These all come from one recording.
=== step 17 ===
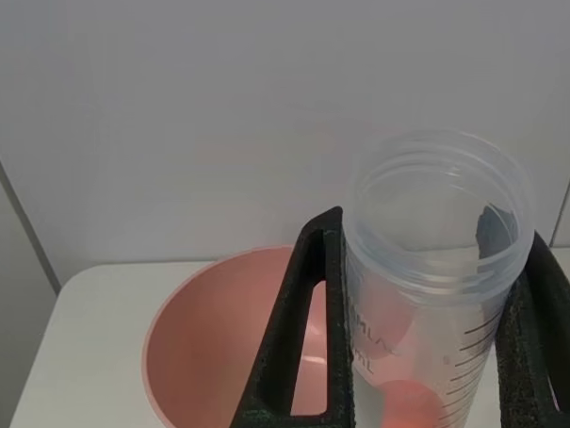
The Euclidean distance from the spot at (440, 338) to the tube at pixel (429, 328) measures 0.3cm.
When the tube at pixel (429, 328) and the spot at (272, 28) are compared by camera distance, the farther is the spot at (272, 28).
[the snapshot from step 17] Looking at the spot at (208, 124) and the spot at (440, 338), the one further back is the spot at (208, 124).
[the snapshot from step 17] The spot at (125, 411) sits 40.7cm from the camera.
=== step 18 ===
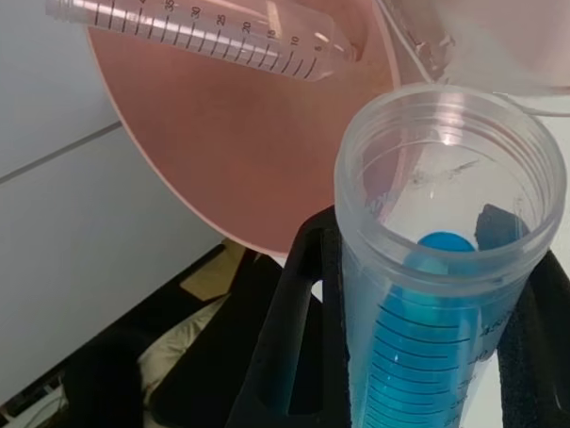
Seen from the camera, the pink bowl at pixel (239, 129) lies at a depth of 28.8cm.
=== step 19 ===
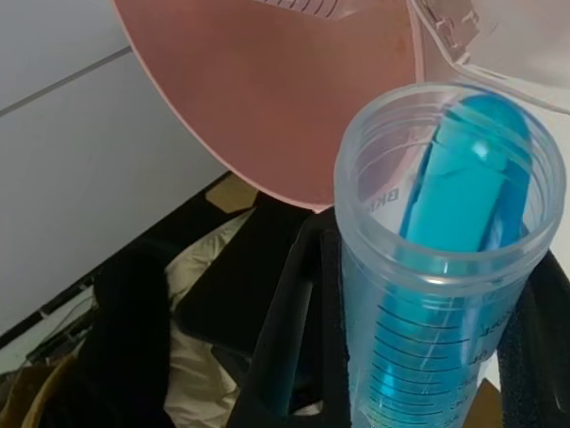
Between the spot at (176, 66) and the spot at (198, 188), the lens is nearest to the spot at (176, 66).
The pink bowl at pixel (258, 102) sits 27.4cm from the camera.
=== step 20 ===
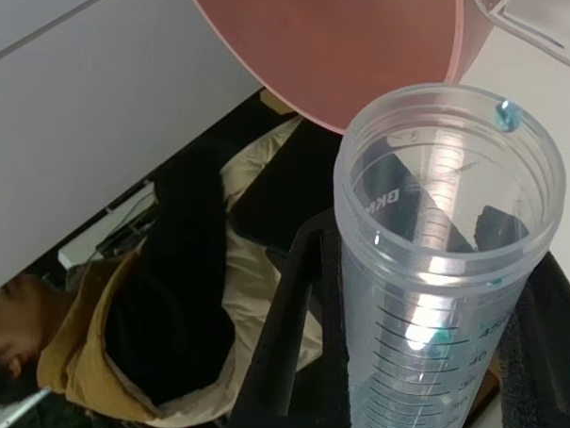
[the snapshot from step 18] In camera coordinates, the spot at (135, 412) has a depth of 97.2cm.
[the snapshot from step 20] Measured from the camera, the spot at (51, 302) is 107.0cm away.
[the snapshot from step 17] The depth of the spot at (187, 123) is 40.8cm.
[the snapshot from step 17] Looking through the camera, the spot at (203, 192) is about 44.8cm away.
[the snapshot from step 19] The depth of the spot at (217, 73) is 27.4cm.
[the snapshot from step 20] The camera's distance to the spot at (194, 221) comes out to 103.5cm.
